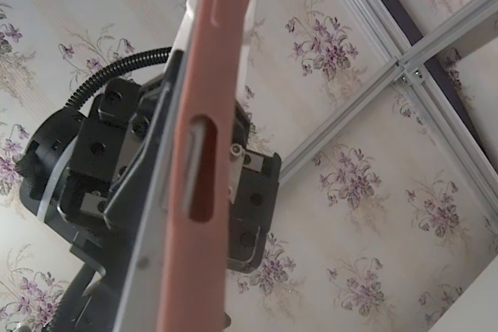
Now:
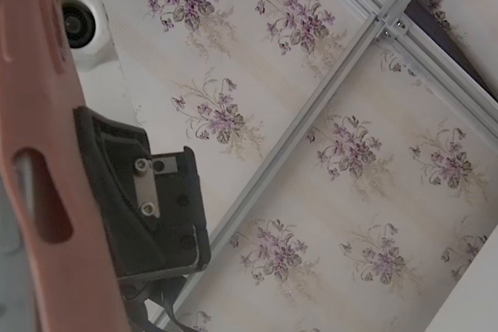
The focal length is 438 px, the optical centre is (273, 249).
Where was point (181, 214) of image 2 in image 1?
[251, 211]
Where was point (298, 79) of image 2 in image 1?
[314, 102]
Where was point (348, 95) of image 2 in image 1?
[358, 128]
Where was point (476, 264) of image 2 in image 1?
[451, 313]
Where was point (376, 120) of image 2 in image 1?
[380, 157]
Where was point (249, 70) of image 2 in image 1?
[269, 83]
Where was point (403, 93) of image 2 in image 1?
[408, 138]
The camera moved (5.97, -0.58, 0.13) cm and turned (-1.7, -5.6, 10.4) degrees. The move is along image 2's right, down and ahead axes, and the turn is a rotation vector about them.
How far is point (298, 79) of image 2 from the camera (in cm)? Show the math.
In image 1: (314, 102)
Lens distortion: small, but non-square pixels can throw off triangulation
Depth by eye ≈ 79.9 cm
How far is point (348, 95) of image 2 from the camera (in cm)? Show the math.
In image 1: (358, 128)
Lens distortion: small, but non-square pixels can throw off triangulation
Depth by eye ≈ 81.5 cm
